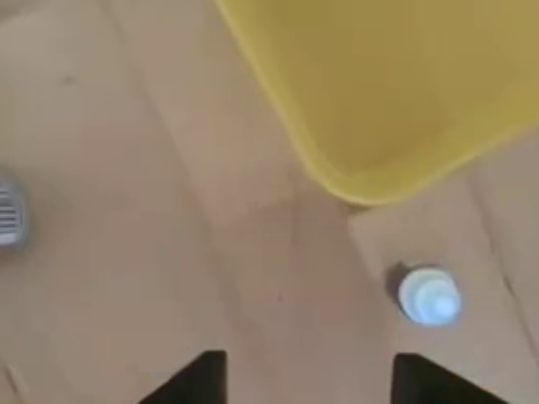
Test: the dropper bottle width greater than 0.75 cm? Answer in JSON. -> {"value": true}
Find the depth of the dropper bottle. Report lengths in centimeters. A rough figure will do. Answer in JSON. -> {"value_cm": 18}
